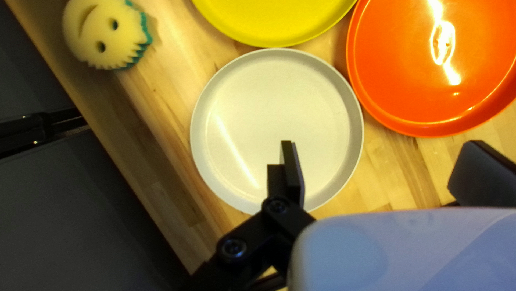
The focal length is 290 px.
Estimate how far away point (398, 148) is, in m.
0.43
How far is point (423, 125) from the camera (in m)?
0.41
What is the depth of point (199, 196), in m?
0.47
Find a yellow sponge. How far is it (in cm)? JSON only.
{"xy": [102, 35], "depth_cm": 37.4}
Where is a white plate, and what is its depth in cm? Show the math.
Position in the image: (268, 118)
Endpoints: (190, 135), (363, 126)
Apparent span = √((363 − 190)² + (135 − 126)²) = 173 px
True span ≈ 25.2 cm
Distance from the camera = focal length × true span ÷ apparent span = 290 × 25.2 ÷ 173 = 42.2 cm
